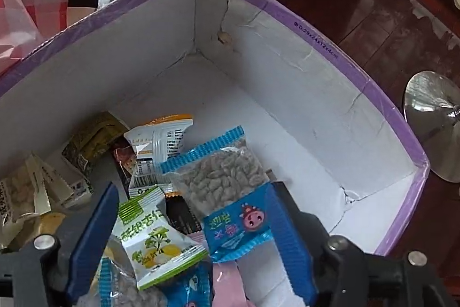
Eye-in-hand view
Give me the direct distance from the blue pack located at (x=220, y=178) to the blue seed packet located at (x=189, y=291). Give it in mm. Tell me briefly. Answer: Somewhere around 94 millimeters.
Not the length, the width: how wide is the blue pack located at (x=220, y=178) (mm)? Tell me briefly. Answer: About 65 millimeters, judging by the image.
depth of the blue pack located at (x=220, y=178)
Give it in mm. Answer in a sentence. Answer: The camera is 224 millimeters from the blue pack located at (x=220, y=178).
Distance of the blue seed packet located at (x=189, y=291) from the lens (mm)? Tell me briefly. Answer: Maybe 190 millimeters.
